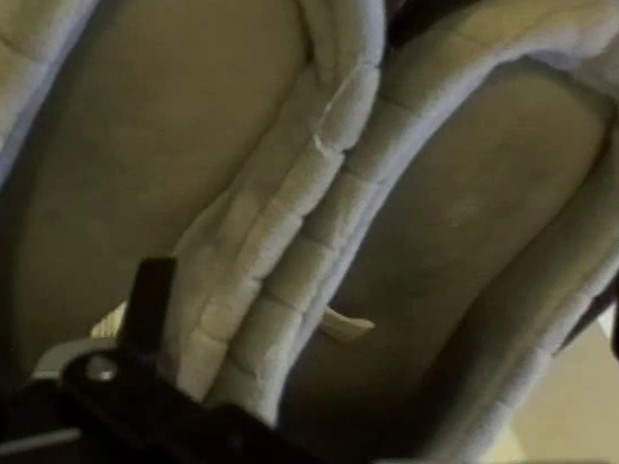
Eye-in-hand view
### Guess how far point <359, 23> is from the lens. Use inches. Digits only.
6.8

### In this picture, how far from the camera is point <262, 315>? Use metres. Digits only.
0.198

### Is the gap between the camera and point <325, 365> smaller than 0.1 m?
no

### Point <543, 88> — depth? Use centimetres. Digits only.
20.0

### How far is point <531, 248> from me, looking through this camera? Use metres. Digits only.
0.228

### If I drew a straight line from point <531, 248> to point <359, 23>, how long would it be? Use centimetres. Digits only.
8.9

